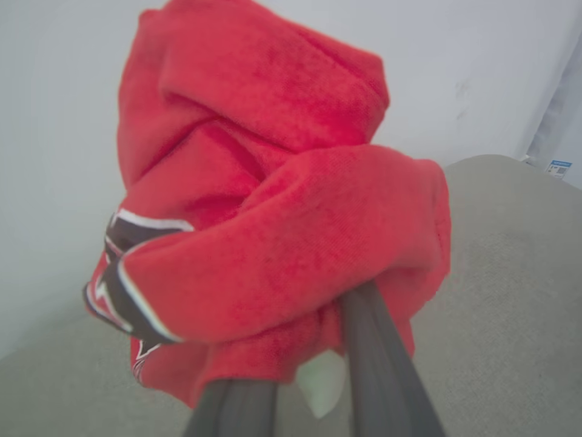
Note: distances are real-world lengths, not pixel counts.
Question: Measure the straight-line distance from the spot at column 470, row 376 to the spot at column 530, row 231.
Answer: 30.8 centimetres

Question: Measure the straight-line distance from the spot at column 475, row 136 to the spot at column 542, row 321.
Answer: 62.3 centimetres

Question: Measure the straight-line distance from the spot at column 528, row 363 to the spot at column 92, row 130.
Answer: 66.7 centimetres

